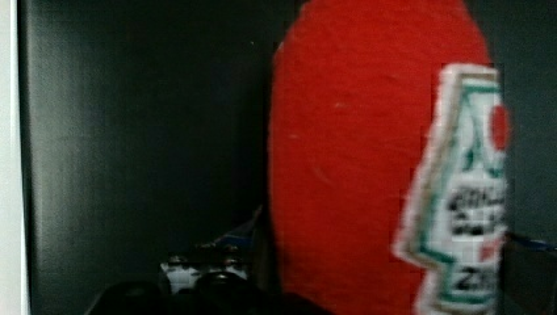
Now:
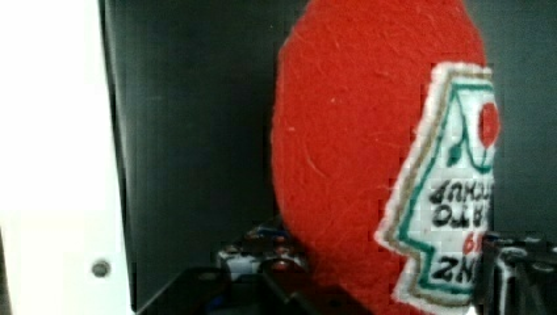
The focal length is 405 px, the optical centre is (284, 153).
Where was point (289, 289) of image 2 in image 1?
on the gripper
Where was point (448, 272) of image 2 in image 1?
moved
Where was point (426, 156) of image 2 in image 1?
moved
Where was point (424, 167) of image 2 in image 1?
moved
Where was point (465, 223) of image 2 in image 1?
moved
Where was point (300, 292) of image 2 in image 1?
on the gripper
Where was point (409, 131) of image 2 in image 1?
moved
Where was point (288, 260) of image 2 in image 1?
on the gripper
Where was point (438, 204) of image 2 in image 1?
moved
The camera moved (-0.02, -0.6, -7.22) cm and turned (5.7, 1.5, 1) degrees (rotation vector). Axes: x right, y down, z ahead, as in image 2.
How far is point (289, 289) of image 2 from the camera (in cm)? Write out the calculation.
In image 1: it moves with the camera, so can't triangulate
Estimated depth ≈ 9.5 cm
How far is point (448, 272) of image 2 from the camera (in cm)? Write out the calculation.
In image 1: it moved, so can't triangulate
Estimated depth ≈ 14.0 cm
